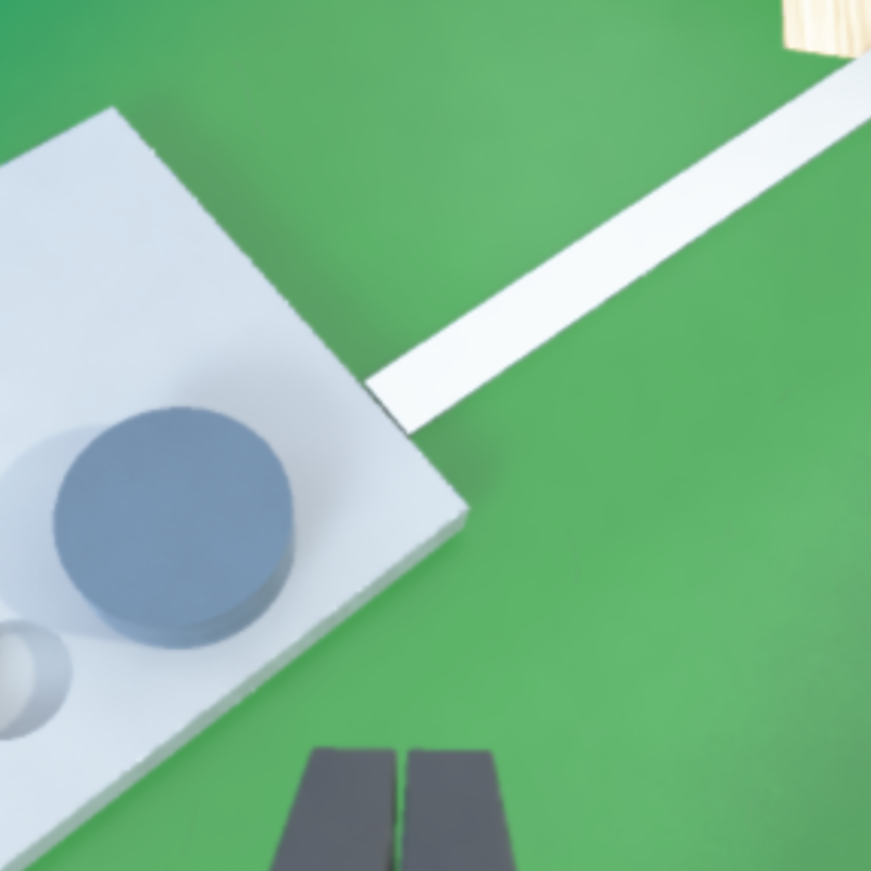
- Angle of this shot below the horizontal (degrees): 65 degrees
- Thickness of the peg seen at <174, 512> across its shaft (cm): 5.0 cm
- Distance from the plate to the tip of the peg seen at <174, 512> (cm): 1.9 cm
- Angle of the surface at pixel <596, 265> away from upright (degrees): 90 degrees
